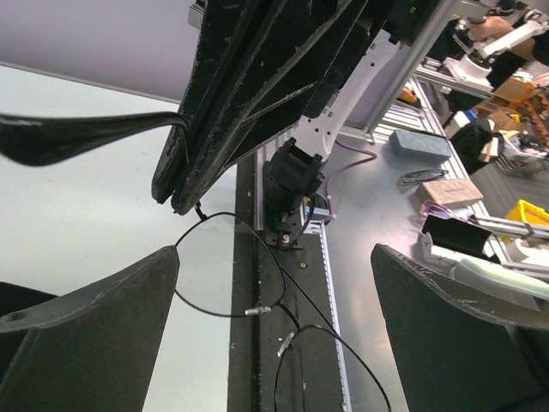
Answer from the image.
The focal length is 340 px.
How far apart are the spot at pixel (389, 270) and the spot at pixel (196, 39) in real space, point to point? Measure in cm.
70.0

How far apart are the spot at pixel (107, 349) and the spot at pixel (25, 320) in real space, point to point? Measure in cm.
2.4

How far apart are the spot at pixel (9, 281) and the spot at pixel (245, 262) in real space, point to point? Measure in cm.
31.5

